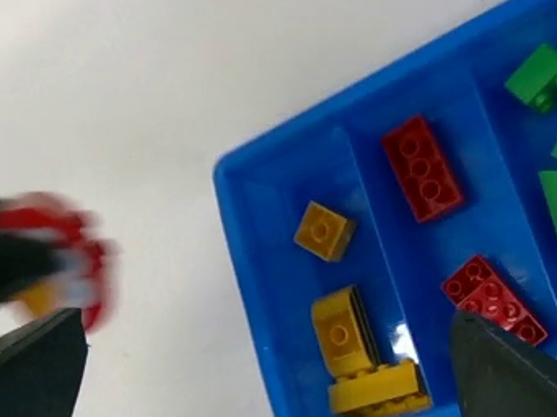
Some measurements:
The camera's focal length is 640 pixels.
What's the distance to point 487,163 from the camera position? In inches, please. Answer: 16.0 in.
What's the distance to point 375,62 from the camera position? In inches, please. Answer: 18.4 in.
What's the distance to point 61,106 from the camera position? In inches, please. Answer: 25.9 in.
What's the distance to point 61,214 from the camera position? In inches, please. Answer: 10.5 in.
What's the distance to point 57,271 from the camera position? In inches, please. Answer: 10.3 in.
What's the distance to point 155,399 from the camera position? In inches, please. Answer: 21.4 in.
